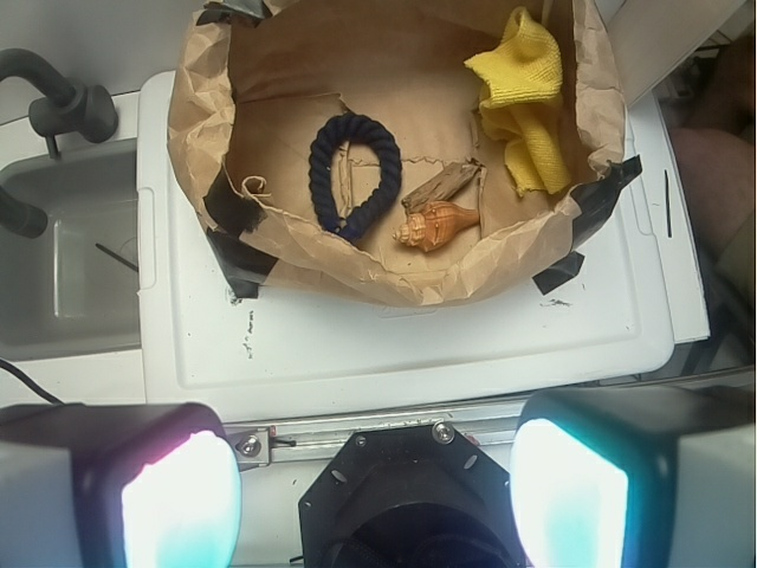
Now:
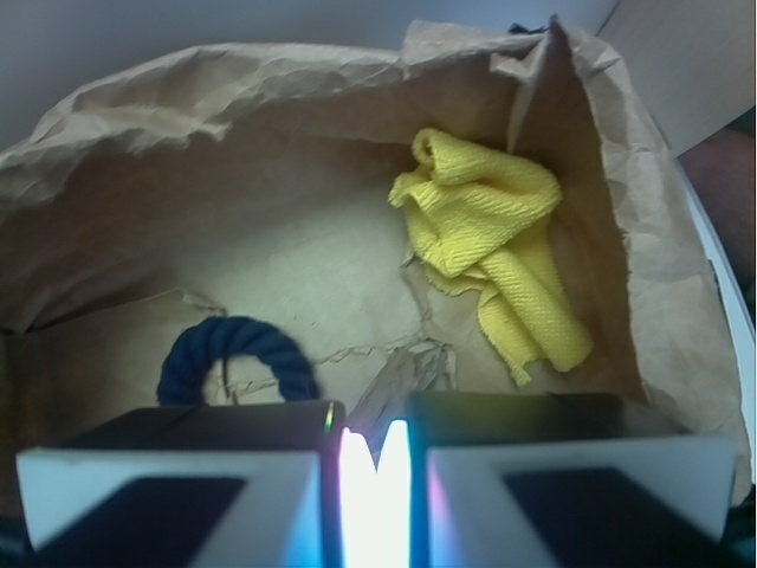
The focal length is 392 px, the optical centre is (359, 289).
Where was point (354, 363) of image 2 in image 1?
[424, 165]
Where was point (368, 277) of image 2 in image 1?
[444, 120]
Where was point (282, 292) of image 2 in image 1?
[391, 116]
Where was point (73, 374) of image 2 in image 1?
[255, 133]
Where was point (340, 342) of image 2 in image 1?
[418, 151]
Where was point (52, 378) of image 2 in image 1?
[241, 132]
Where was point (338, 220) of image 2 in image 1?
[435, 84]
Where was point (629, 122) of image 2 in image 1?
[582, 16]
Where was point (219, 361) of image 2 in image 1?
[347, 142]
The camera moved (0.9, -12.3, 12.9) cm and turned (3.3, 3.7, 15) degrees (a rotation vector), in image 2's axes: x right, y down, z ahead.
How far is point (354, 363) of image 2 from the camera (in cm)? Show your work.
Match in image 1: (424, 165)
Lens distortion: small
With the camera's turn undone = (424, 165) rotated by (-3.3, -3.7, -15) degrees = (367, 181)
Parallax in y = 181 - 363 = -182 px
Pixels from centre = 181 - 289 = -108 px
Depth = (focal length × move down - pixels from centre × move ahead) / parallax = (392 × (-12.3) - (-108) × 12.9) / (-182) = (-4821.6 - (-1393.2)) / (-182) = -3428.4 / (-182) = 18.8 cm
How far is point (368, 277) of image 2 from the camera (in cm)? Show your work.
Match in image 1: (444, 120)
Lens distortion: small
With the camera's turn undone = (444, 120) rotated by (-3.3, -3.7, -15) degrees = (374, 135)
Parallax in y = 135 - 277 = -142 px
Pixels from centre = 135 - 289 = -154 px
Depth = (focal length × move down - pixels from centre × move ahead) / parallax = (392 × (-12.3) - (-154) × 12.9) / (-142) = (-4821.6 - (-1986.6)) / (-142) = -2835 / (-142) = 20.0 cm
